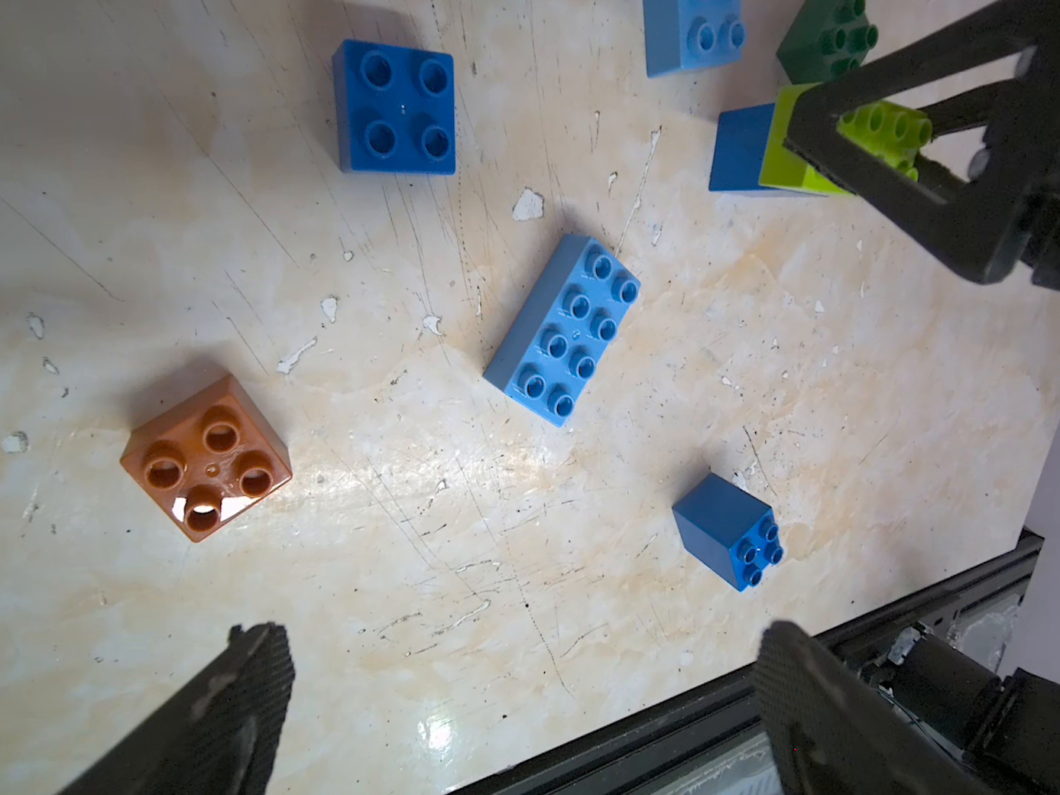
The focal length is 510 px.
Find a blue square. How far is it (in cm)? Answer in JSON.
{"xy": [397, 107], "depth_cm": 14.5}
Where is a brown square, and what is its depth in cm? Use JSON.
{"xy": [206, 462], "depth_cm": 14.4}
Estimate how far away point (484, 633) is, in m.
0.23
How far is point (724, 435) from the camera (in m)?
0.28
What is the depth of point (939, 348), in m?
0.38
